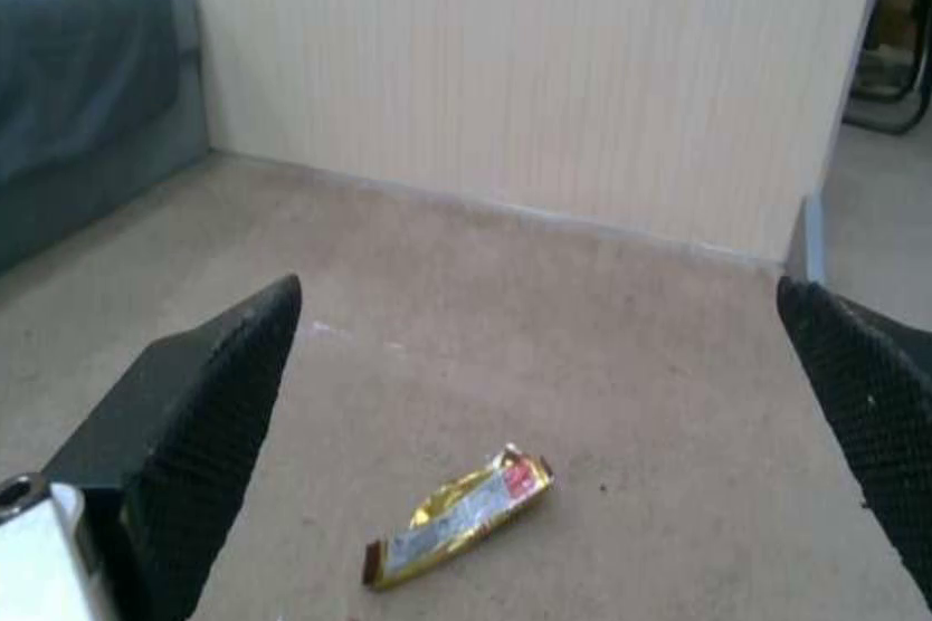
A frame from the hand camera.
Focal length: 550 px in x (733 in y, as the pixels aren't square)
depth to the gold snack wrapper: 52 centimeters
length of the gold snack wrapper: 19 centimeters
